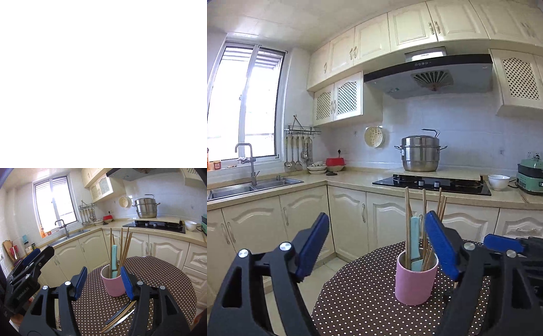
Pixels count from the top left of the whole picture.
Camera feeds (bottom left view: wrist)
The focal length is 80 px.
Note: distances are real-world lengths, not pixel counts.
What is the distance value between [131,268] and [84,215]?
154.4 cm

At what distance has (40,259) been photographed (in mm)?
85

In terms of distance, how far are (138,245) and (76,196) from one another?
5.064ft

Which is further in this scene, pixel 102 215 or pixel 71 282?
pixel 102 215

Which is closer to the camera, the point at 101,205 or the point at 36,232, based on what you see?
the point at 36,232

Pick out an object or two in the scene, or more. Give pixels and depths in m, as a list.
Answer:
- dotted worktop [162, 271]: 0.294 m
- pink cup [113, 284]: 0.229 m

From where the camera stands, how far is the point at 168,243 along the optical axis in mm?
494

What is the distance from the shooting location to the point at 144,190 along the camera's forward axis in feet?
2.81

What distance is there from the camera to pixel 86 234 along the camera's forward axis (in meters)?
1.15

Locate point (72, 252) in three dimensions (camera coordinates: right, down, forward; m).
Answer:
(-0.448, 0.073, 1.086)

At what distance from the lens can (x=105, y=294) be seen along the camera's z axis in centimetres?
28.3

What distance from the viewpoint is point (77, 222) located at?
157.1cm

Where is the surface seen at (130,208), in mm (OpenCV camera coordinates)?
(471, -706, 1259)

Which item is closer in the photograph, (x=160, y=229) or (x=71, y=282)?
(x=71, y=282)

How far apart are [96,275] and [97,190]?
60.11 inches

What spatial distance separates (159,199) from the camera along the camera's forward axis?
29.18 inches

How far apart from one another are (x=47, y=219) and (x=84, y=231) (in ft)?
2.90

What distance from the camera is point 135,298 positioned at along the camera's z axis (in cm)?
6.2
